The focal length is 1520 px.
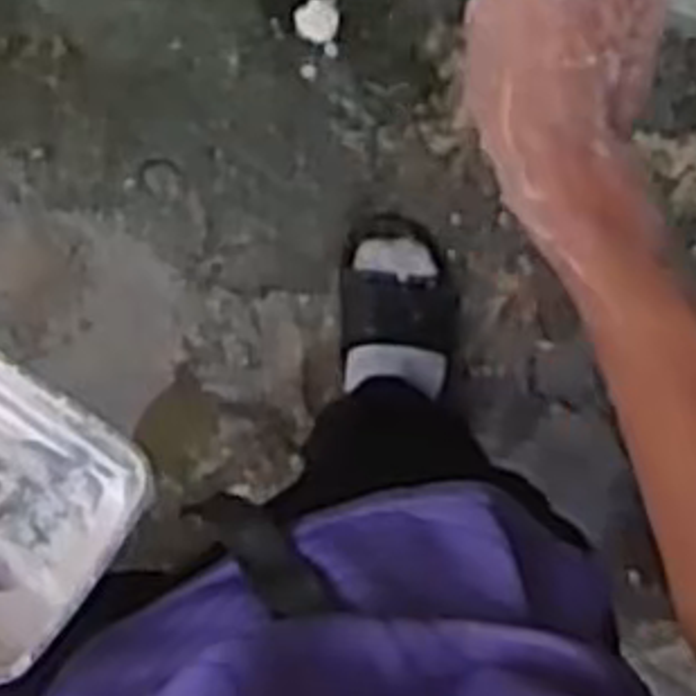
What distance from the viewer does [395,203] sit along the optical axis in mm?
1507

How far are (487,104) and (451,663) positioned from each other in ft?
0.724

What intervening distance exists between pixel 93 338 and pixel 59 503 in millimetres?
909

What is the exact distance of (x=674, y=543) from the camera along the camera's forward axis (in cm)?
55.6

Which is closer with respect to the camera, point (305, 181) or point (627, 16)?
point (627, 16)

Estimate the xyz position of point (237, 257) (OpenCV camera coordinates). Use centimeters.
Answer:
(-11.1, -9.1, 153.4)

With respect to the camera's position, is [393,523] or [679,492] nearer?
[679,492]

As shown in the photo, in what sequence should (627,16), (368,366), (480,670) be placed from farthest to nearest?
(368,366)
(627,16)
(480,670)

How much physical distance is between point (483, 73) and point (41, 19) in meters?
0.977

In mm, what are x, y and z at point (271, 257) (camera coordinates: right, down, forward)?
(-77, -90, 1534)

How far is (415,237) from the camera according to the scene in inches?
59.34

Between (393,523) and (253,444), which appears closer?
(393,523)

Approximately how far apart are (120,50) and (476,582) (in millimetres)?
1035

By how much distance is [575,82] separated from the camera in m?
0.597

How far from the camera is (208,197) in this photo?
1.528 meters

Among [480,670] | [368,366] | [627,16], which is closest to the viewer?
[480,670]

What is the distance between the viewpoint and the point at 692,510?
54.9cm

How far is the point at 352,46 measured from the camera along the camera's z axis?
1.487m

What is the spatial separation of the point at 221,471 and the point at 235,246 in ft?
0.747

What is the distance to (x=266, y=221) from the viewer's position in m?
1.528

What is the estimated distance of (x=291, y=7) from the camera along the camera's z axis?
1491 millimetres

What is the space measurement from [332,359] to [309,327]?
4.6 centimetres

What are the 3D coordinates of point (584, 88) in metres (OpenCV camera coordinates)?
(0.091, -0.100, 0.598)
